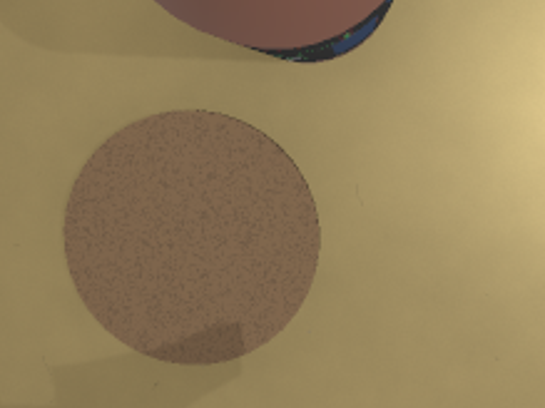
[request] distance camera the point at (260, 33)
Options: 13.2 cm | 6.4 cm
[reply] 13.2 cm
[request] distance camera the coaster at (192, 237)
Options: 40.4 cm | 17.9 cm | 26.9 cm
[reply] 26.9 cm
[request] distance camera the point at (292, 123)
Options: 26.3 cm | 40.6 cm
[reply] 26.3 cm
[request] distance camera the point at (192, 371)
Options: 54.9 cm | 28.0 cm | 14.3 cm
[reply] 28.0 cm
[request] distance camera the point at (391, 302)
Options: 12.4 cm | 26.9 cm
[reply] 26.9 cm
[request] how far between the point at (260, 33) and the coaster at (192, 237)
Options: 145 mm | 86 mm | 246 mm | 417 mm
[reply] 145 mm
